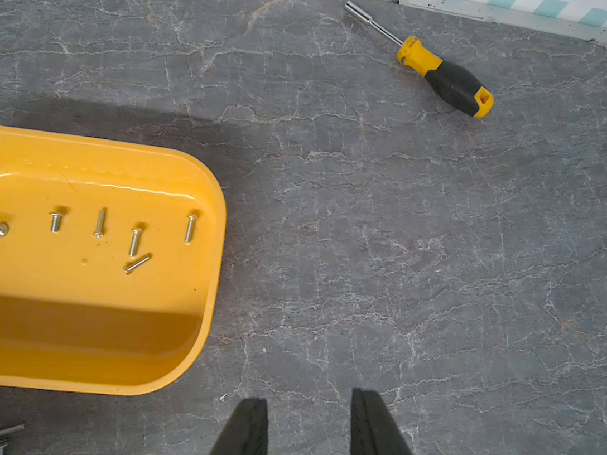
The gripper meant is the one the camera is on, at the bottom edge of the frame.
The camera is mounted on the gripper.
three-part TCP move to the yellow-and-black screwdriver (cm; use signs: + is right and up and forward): [13.2, 3.5, 34.4]
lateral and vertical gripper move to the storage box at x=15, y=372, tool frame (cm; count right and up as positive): [-20.5, -11.9]
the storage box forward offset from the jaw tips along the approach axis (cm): 12.0
